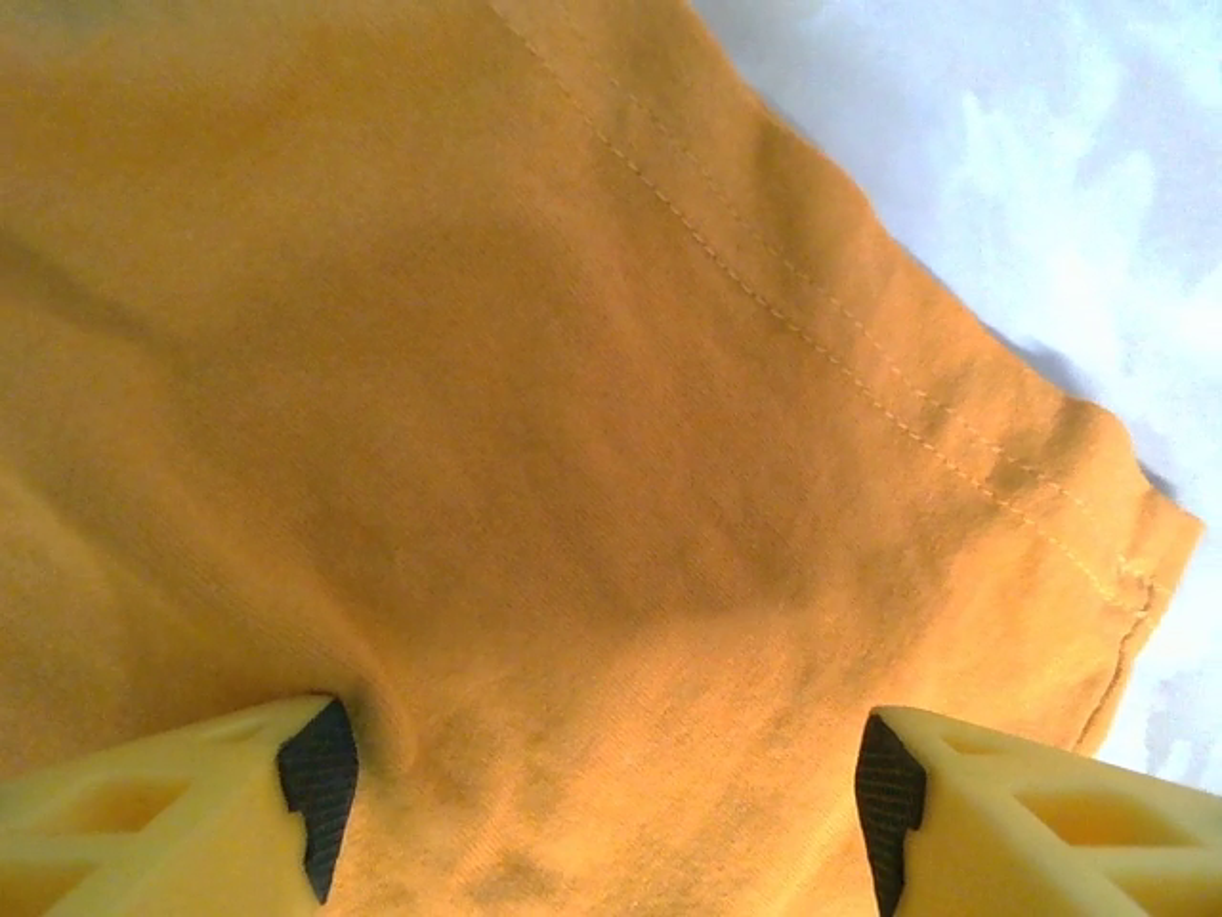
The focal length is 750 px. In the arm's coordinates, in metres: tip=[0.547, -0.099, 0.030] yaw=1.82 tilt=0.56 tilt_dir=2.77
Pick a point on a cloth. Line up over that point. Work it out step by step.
Cloth: at (468, 383)
Where the gripper would land: (578, 711)
Offset right in the picture ≈ -0.015 m
Offset up in the picture ≈ 0.045 m
Picture right, in the arm's axes = (cos(yaw), sin(yaw)) = (cos(1.82), sin(1.82)) = (-0.247, 0.969)
Picture up, in the arm's axes = (-sin(yaw), cos(yaw)) = (-0.969, -0.247)
Move = offset right · picture right + offset up · picture up = -0.015 · (-0.247, 0.969) + 0.045 · (-0.969, -0.247) = (-0.040, -0.026) m
Target = tip + move = (0.547, -0.099) + (-0.040, -0.026) = (0.507, -0.125) m
Distance to move = √((-0.040)² + (-0.026)²) = 0.048 m
Already lined up (within 0.02 m)? 0.048 ≥ 0.02, so no
